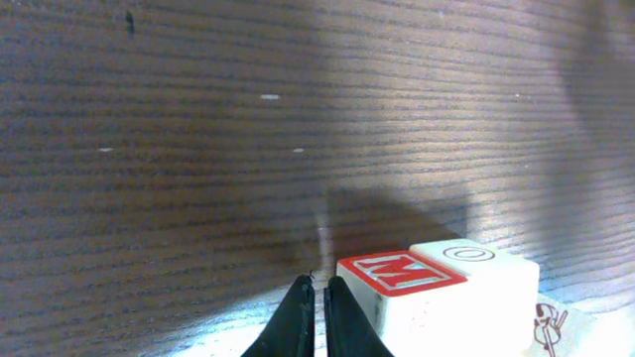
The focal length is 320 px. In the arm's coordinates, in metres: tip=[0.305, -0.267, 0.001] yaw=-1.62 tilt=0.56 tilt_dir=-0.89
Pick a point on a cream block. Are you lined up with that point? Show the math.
Cream block: pixel (437, 289)
Going straight down, the gripper lands at: (302, 279)
Error right in the picture ≈ 0.026 m
Error up in the picture ≈ 0.005 m (as if seen from straight overhead; perspective puts the point's pixel below the landing spot)
Picture right, in the arm's axes = (cos(yaw), sin(yaw)) = (cos(-1.62), sin(-1.62)) = (-0.049, -0.999)
Picture up, in the arm's axes = (-sin(yaw), cos(yaw)) = (0.999, -0.049)
Move = error right * picture right + error up * picture up = 0.026 * (-0.049, -0.999) + 0.005 * (0.999, -0.049) = (0.004, -0.026) m
New position = tip + move = (0.305, -0.267) + (0.004, -0.026) = (0.309, -0.293) m
Length of the move = sqrt(0.004^2 + (-0.026)^2) = 0.026 m
Lined up (within 0.02 m)? 0.026 >= 0.02, so no
